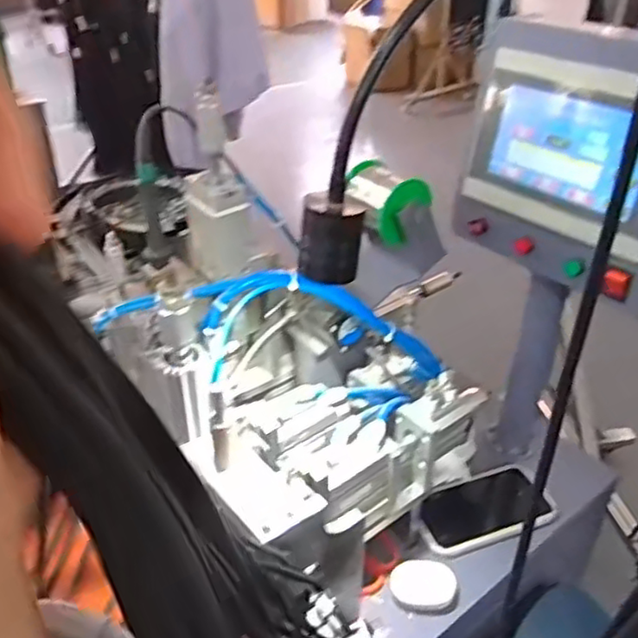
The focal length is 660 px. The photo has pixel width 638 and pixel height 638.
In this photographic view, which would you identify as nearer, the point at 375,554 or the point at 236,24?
the point at 375,554

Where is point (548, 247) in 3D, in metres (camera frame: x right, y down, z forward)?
(0.222, -0.069, 0.632)

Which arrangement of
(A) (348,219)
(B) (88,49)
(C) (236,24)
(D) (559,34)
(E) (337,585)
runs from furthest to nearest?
(B) (88,49) → (C) (236,24) → (D) (559,34) → (E) (337,585) → (A) (348,219)

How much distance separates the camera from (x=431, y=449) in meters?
0.619

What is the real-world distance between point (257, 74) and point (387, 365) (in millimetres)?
1352

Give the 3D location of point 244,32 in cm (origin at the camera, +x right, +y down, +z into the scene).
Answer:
(-19.5, -74.6, 172.4)

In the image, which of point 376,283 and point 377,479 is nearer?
point 377,479

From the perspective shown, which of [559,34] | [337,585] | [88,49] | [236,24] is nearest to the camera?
[337,585]

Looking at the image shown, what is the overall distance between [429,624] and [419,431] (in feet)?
0.591

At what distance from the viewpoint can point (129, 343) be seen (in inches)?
21.57

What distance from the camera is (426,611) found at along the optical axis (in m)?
0.622

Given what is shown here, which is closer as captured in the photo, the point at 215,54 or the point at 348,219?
the point at 348,219

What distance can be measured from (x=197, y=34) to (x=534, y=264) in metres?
1.319

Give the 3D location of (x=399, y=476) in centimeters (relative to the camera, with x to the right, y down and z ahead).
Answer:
(8.2, 16.1, 66.7)

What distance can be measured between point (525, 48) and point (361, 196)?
0.219 m

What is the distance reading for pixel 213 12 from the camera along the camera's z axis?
65.07 inches

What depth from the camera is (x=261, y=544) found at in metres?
0.446

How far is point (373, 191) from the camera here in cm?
63.3

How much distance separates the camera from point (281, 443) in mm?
603

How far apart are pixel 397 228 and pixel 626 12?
0.747 meters

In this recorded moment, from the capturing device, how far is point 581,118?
1.910 feet

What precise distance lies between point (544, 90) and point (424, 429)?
336mm

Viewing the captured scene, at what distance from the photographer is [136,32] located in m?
2.062
